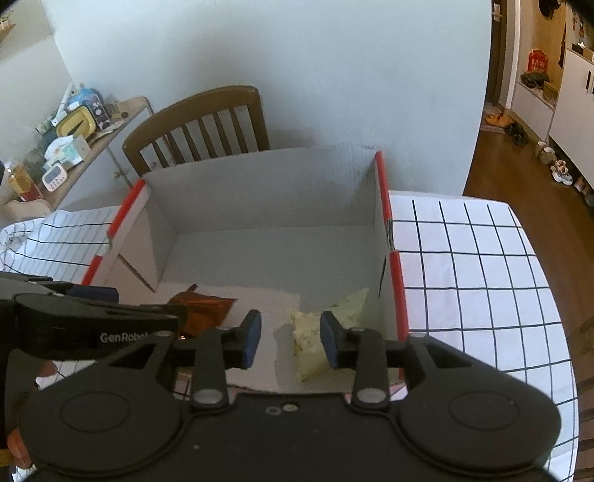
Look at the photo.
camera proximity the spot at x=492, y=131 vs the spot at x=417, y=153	The spot at x=417, y=153.
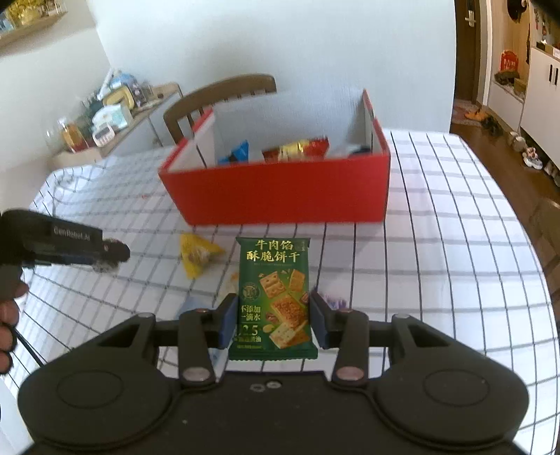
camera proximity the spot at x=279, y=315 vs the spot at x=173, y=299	The spot at x=279, y=315.
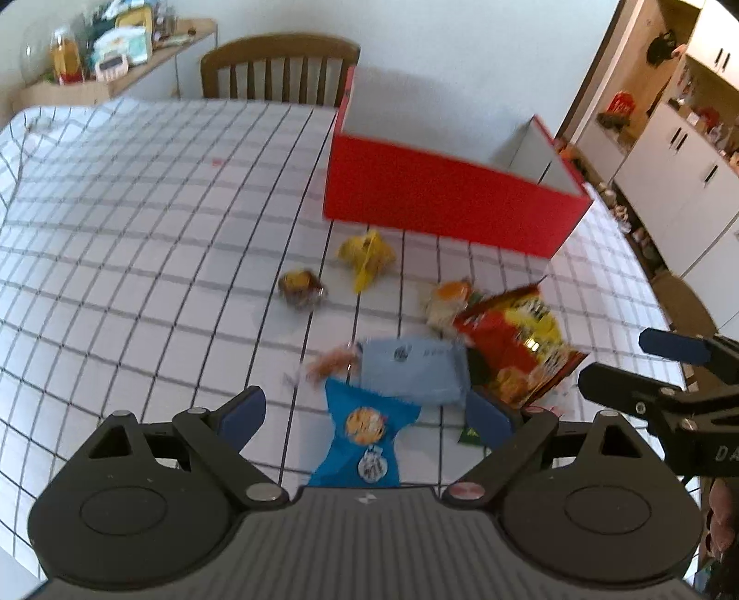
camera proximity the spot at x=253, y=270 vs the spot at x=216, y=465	The spot at x=216, y=465.
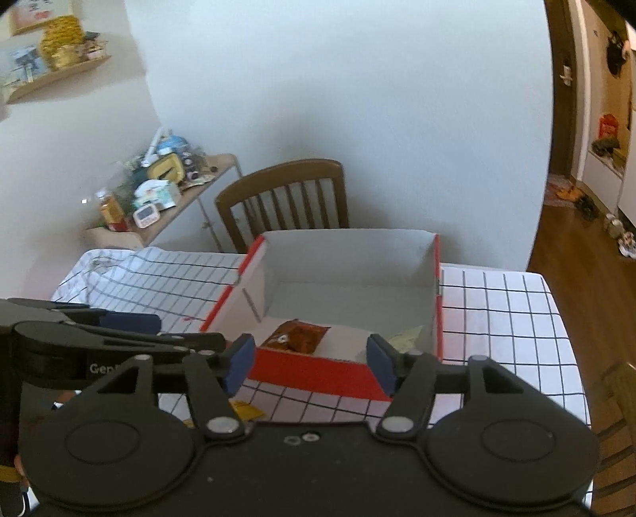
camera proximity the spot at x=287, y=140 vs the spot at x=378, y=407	The spot at x=378, y=407.
